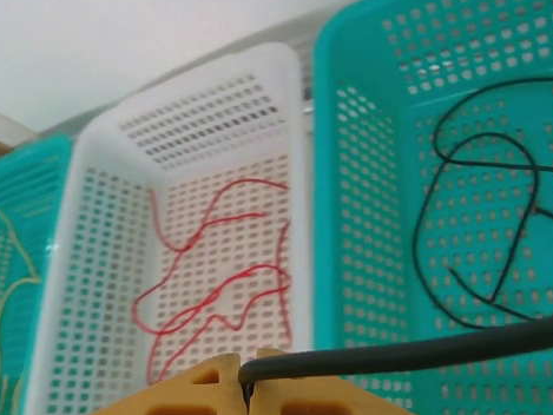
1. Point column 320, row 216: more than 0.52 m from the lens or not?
No.
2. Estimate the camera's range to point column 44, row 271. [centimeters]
42.9 cm.
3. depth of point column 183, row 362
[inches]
17.1 in.
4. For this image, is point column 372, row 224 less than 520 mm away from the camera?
Yes.
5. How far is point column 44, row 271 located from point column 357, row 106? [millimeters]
323 mm.
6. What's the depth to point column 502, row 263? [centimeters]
33.3 cm.
